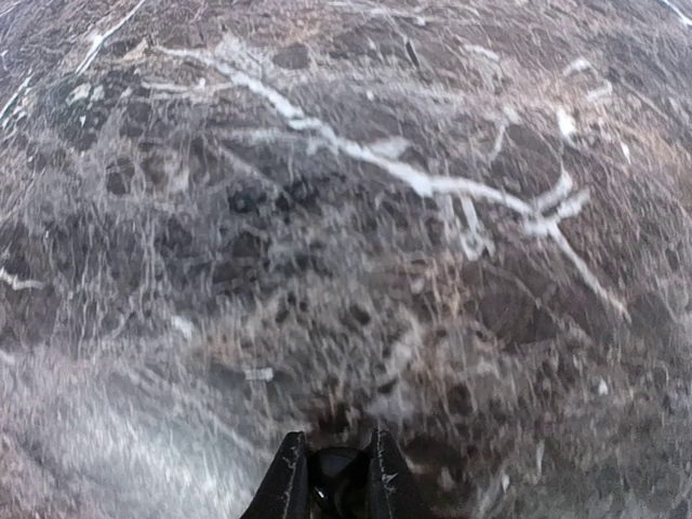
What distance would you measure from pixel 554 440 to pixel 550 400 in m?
0.013

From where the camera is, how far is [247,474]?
97mm

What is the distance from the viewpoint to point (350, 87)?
0.130 m

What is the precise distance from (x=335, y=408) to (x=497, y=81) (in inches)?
5.30

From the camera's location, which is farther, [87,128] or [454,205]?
[87,128]

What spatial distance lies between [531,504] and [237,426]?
0.313 feet

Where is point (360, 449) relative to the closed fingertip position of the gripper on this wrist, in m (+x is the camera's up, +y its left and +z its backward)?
(-0.002, -0.007, -0.003)

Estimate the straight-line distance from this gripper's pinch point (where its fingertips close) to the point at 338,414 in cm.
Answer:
1.0

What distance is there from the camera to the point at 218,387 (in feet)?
0.340

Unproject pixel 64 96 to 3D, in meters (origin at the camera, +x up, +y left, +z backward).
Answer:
(0.085, 0.141, -0.144)

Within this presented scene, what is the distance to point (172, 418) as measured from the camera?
10.2 cm

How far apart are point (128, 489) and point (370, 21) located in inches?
8.15

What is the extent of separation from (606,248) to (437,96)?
0.083 metres

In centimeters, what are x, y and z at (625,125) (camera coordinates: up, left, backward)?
(5.9, -12.7, -12.1)

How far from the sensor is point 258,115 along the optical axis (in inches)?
5.07

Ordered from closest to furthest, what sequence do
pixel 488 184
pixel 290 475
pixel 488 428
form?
pixel 290 475, pixel 488 428, pixel 488 184

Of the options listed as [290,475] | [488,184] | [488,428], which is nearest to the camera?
[290,475]

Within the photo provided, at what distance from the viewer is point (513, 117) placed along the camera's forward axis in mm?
123

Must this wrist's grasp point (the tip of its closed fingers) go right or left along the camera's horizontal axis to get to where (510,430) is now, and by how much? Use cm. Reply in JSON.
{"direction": "right", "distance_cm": 5.2}

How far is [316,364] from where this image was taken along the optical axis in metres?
0.104

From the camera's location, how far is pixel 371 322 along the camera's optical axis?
0.107 metres

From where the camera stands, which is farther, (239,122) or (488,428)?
(239,122)

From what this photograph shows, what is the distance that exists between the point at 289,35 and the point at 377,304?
120 mm

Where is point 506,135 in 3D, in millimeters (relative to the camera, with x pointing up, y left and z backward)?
(46, -63, -121)

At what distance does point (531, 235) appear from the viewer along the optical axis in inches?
4.36

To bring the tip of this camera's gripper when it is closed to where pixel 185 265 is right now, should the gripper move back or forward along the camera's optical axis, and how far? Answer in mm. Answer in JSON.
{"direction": "forward", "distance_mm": 21}
